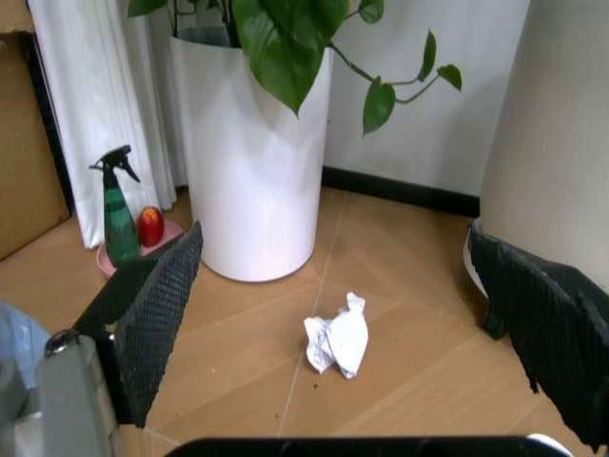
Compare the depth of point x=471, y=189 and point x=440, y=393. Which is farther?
Point x=471, y=189.
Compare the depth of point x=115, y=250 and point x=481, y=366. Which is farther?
Point x=115, y=250.
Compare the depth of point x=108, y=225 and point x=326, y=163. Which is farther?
Point x=326, y=163.
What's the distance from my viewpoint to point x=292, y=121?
Approximately 631 mm.
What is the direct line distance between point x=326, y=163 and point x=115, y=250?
Approximately 720 mm.
